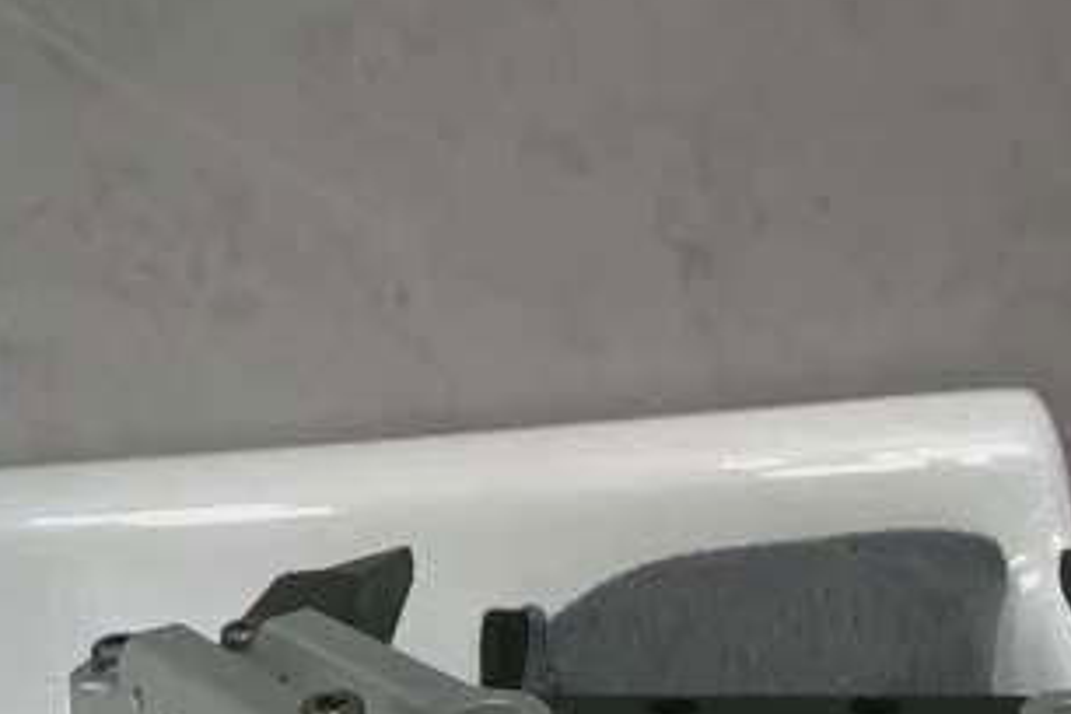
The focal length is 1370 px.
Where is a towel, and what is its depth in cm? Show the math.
Location: (778, 614)
Endpoints: (561, 612), (1006, 612)
Apparent span = 1006 - 561 = 445 px
True span ≈ 9.4 cm
Depth = focal length × true span / apparent span = 1370 × 9.4 / 445 = 28.9 cm
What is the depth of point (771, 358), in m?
0.321
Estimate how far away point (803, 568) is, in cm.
28.9
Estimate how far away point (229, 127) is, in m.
0.286
